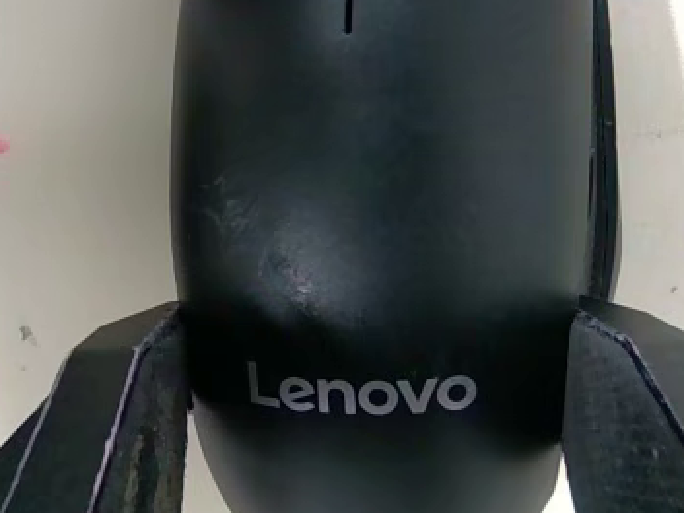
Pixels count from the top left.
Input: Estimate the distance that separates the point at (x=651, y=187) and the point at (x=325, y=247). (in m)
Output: roughly 0.067 meters
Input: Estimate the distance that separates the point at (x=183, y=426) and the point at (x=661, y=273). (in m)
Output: roughly 0.081 meters
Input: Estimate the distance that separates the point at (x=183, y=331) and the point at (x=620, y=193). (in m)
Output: roughly 0.075 meters
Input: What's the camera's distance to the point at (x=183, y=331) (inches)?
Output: Maybe 3.7 inches.
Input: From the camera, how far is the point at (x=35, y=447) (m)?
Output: Roughly 0.063 meters from the viewpoint.
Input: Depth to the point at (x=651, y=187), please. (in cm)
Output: It's about 12.6 centimeters away.
